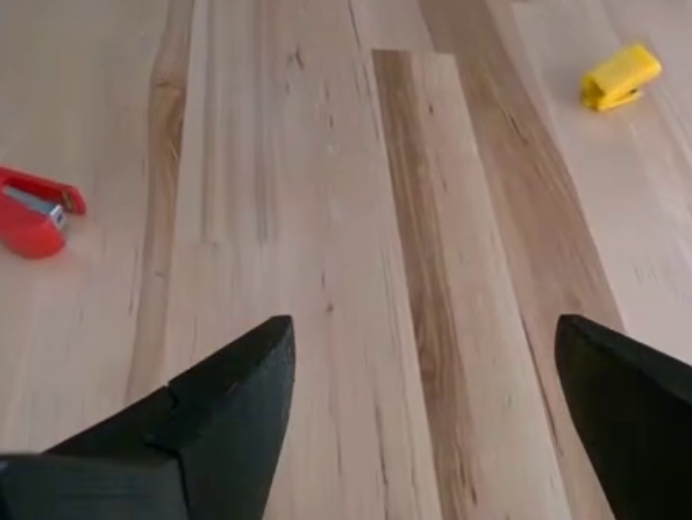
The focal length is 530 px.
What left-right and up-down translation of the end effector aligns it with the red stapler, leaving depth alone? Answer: 13.7 centimetres to the left / 0.5 centimetres up
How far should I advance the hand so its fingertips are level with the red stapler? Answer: 7.5 centimetres
